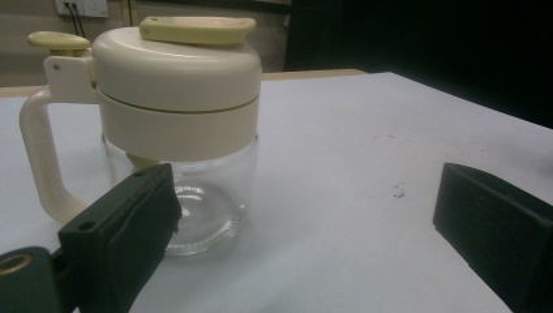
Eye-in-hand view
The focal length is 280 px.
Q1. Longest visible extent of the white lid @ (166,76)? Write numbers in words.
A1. Seven centimetres

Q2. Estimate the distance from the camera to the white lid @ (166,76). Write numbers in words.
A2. Eleven centimetres

